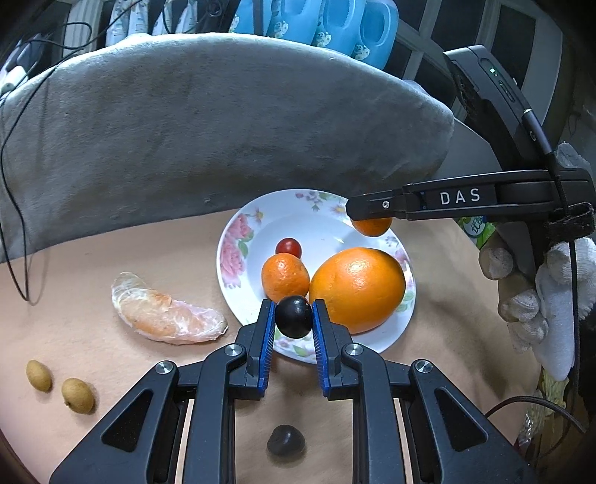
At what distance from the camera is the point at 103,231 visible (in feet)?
0.609

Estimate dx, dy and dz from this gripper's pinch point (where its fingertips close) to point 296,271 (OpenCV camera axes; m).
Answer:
(0.002, -0.017, 0.036)

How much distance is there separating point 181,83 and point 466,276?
39.2 centimetres

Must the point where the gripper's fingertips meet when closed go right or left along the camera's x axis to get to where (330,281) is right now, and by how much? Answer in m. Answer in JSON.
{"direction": "right", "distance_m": 0.025}

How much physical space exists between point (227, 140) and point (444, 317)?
0.284 meters

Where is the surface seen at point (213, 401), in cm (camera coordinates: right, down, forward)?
(-2.3, 4.5, 5.2)

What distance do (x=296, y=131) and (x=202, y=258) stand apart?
0.152 m

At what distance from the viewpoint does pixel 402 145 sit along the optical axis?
0.269 m

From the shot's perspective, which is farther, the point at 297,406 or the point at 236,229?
the point at 236,229

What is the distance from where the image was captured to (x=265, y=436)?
11.2cm

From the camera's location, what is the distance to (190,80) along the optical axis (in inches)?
5.09

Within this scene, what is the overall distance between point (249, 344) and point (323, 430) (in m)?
0.102

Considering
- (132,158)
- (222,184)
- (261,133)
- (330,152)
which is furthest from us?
(330,152)

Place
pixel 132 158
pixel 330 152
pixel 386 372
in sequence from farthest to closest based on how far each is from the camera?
pixel 330 152 > pixel 132 158 > pixel 386 372

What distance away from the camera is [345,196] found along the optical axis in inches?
12.28

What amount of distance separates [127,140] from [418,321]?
0.315m

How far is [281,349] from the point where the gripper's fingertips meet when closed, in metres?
0.031

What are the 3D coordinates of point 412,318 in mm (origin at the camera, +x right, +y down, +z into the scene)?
(115, 70, 195)

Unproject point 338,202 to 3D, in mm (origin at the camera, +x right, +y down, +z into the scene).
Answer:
(48, -50, 246)

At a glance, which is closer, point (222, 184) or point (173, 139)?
point (173, 139)

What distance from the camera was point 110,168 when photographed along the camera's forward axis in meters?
0.147

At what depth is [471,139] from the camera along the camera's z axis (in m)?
0.341

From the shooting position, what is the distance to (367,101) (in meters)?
0.203

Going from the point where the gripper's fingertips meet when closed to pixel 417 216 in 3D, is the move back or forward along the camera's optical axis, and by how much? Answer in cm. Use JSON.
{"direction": "back", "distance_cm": 2.9}

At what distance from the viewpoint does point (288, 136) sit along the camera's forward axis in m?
0.208

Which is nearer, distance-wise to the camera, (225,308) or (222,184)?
(225,308)

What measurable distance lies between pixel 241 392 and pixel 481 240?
2.424 ft
